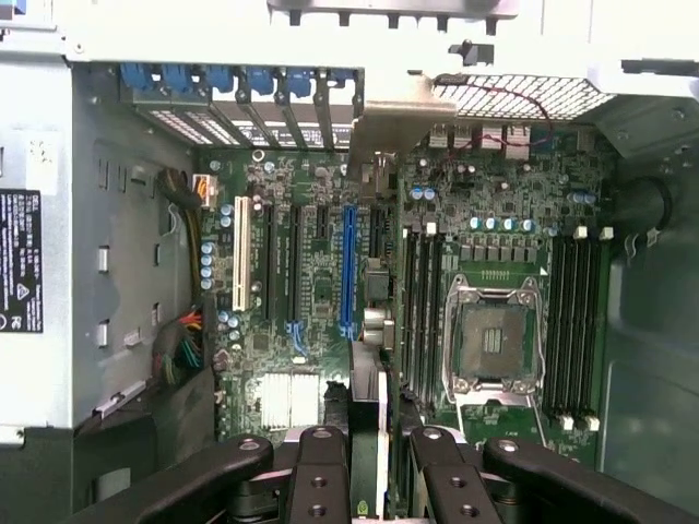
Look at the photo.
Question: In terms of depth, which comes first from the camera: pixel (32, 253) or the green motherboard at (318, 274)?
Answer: Pixel (32, 253) is closer to the camera.

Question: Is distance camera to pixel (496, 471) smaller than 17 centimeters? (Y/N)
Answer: Y

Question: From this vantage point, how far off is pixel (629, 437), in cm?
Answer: Roughly 30.9 centimeters.

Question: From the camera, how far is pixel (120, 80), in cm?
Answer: Maybe 22.1 centimeters.

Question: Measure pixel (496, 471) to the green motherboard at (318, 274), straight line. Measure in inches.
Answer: Roughly 9.8 inches in a straight line.

